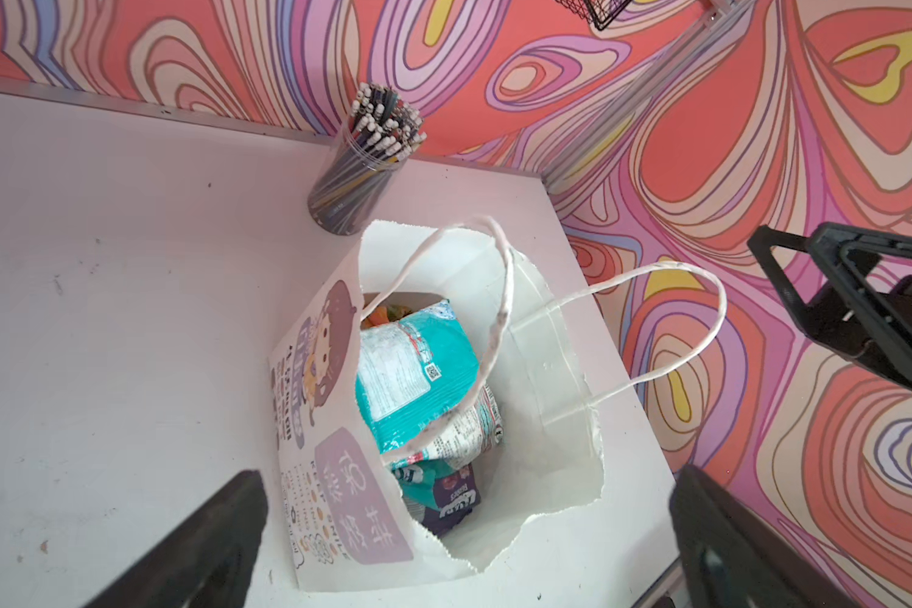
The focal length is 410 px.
Operator: How far is the teal pouch seen at (x=419, y=362) laterally from where the fingertips are? Use centimetres. Digits only. Positive means right.
Robot: -2.9
Operator: What is the forward (approach-axis) distance from the jaw tips to the teal pouch seen at (x=419, y=362)? Use centimetres. Digits only.
Robot: 18.2
